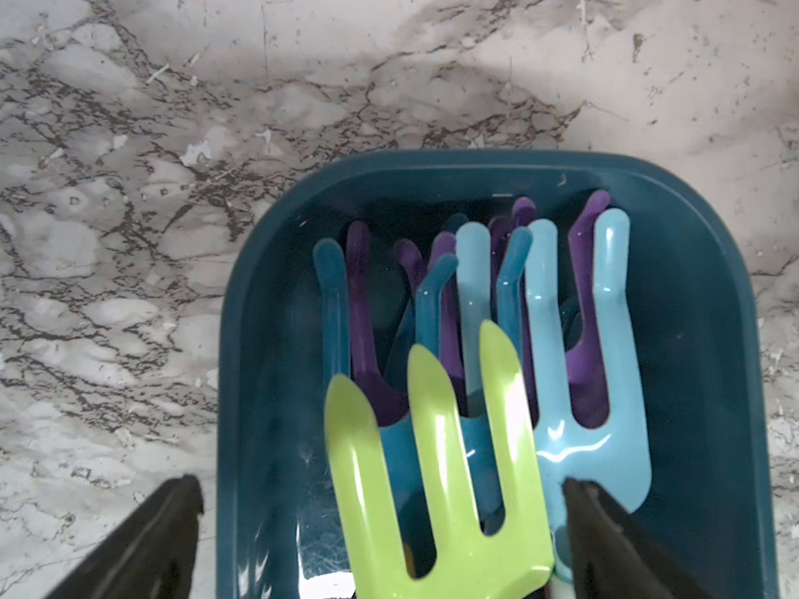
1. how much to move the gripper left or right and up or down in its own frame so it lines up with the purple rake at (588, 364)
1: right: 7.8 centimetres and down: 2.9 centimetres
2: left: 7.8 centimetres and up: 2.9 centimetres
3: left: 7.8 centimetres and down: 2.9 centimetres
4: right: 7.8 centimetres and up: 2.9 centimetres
1
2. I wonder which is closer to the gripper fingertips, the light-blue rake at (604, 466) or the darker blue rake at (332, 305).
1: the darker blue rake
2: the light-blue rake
1
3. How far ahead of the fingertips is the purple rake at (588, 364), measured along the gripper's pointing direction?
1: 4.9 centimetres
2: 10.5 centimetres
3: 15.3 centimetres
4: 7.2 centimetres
4
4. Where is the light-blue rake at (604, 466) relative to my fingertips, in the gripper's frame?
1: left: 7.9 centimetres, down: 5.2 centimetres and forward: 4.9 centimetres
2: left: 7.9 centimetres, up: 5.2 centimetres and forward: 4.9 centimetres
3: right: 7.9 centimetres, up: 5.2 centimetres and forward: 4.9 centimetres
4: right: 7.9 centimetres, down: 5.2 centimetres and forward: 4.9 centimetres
4
